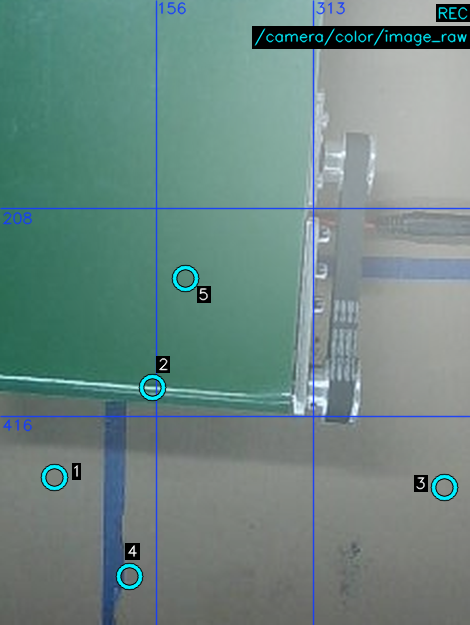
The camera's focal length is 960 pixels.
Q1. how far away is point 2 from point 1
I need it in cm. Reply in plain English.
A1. Close to 10.2 centimeters.

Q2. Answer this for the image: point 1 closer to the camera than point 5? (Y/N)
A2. N.

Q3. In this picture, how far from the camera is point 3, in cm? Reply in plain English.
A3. 45.4 centimeters.

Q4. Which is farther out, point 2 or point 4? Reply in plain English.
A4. I'd go with point 4.

